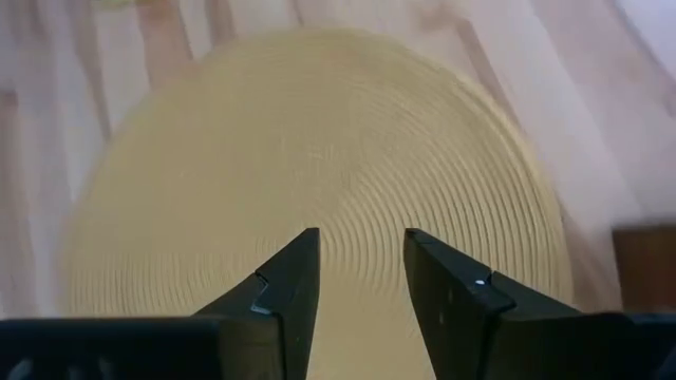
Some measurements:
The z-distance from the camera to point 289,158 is 25.8 centimetres.
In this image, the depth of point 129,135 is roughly 28.9 centimetres.
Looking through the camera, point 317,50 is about 27.1 centimetres away.
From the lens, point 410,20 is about 26.2 centimetres away.
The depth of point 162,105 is 28.8 centimetres.
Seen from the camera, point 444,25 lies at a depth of 25.7 centimetres.
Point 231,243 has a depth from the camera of 25.3 centimetres.
